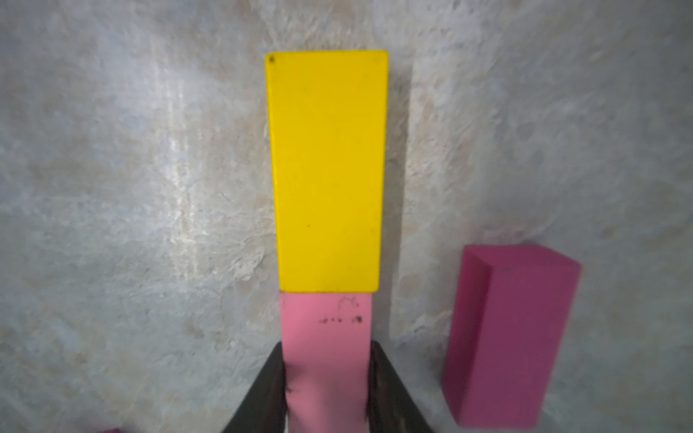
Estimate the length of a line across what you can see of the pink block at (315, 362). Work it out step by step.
Real size ~ 2.8 cm
Endpoints: (284, 362), (369, 362)
Apparent size = 369 - 284 = 85 px
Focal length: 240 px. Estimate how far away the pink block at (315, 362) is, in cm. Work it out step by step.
Depth = focal length * real size / apparent size = 240 * 2.8 / 85 = 7.9 cm
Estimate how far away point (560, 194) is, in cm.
8.5
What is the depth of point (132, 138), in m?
0.08
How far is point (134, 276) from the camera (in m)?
0.09
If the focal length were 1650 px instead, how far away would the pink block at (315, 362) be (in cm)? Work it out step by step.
Depth = focal length * real size / apparent size = 1650 * 2.8 / 85 = 54.4 cm
